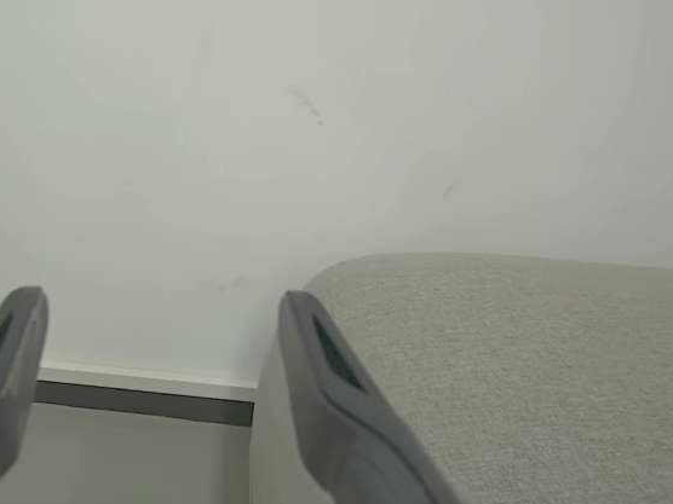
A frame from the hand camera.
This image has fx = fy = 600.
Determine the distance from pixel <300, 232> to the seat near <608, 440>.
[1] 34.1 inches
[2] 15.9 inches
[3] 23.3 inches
2
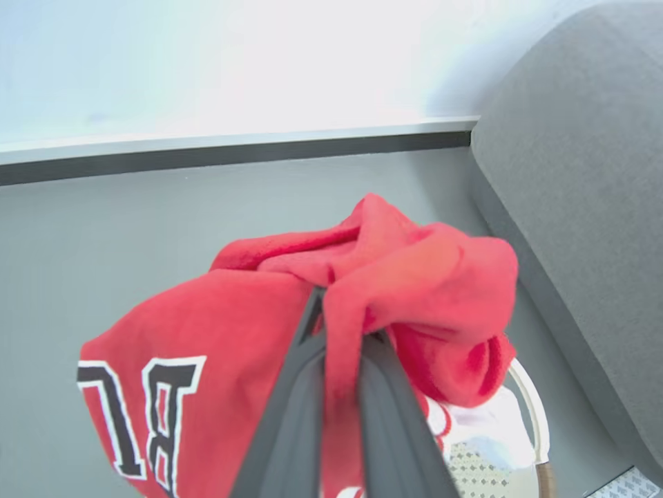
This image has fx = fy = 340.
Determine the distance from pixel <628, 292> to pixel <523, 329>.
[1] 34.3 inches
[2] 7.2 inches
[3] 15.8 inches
2
